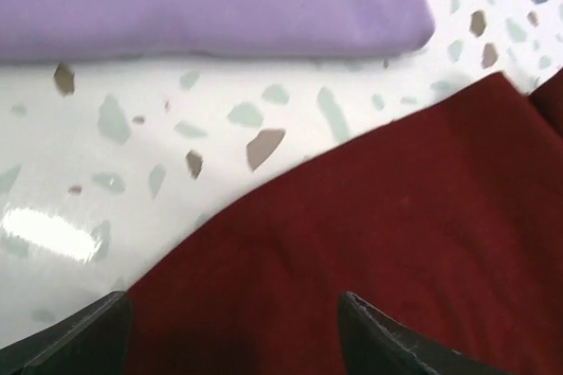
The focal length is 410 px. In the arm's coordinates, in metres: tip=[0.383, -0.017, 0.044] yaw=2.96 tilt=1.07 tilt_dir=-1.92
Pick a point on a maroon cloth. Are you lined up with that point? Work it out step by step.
Maroon cloth: pixel (447, 215)
Spot straight below the gripper: (213, 305)
Error right in the image ~ 0.129 m
Error up in the image ~ 0.050 m
Image right, in the arm's axes = (cos(yaw), sin(yaw)) = (cos(2.96), sin(2.96)) = (-0.984, 0.181)
Image up, in the arm's axes = (-sin(yaw), cos(yaw)) = (-0.181, -0.984)
Move = error right * image right + error up * image up = 0.129 * (-0.984, 0.181) + 0.050 * (-0.181, -0.984) = (-0.136, -0.026) m
Goal = tip + move = (0.383, -0.017) + (-0.136, -0.026) = (0.247, -0.043) m
Length of the move = sqrt((-0.136)**2 + (-0.026)**2) = 0.138 m
Lined up (within 0.02 m)? 0.138 >= 0.02, so no
